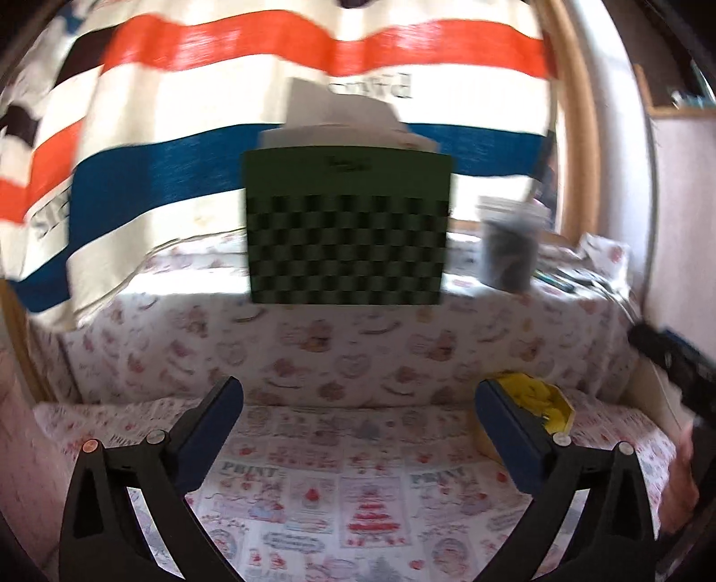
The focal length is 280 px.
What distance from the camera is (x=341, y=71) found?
0.277 metres

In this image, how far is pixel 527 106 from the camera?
208 millimetres

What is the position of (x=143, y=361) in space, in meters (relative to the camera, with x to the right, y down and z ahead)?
(-0.271, 0.080, 0.266)

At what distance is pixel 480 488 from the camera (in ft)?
0.610

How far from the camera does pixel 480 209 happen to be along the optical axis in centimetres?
28.2

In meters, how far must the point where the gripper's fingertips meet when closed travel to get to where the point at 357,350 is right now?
0.148

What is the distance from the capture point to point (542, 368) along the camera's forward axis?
0.302 meters

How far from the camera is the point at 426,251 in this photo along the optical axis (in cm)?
22.0

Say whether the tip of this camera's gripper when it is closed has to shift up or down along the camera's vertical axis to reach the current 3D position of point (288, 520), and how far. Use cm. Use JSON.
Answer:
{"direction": "down", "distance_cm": 14.0}

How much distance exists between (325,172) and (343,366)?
190 millimetres

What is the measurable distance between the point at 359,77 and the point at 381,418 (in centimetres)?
42.4

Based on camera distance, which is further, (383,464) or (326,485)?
(383,464)

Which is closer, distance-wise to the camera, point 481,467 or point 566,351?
point 481,467

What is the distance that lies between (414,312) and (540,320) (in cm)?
16.1

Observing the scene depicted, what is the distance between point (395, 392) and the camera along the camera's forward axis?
0.300 metres

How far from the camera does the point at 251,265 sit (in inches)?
8.55

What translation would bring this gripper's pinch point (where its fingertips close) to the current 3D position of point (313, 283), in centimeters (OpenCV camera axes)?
(-3.5, -4.7, 9.6)

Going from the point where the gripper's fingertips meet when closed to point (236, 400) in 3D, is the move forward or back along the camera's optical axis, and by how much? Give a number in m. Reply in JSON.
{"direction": "back", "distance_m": 0.034}

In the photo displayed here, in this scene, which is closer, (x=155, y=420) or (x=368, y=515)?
(x=368, y=515)

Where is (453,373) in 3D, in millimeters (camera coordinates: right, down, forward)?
(110, 85, 292)

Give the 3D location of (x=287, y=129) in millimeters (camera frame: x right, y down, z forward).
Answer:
(-58, -144, 197)

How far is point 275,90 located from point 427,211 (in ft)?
0.655

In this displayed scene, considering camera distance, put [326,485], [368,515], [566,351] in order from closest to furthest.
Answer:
1. [368,515]
2. [326,485]
3. [566,351]

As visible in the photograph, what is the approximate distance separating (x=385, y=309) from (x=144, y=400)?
353mm

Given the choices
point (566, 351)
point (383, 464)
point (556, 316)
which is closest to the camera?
point (383, 464)

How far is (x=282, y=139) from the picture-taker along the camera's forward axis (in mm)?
195

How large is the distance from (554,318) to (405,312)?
0.629 ft
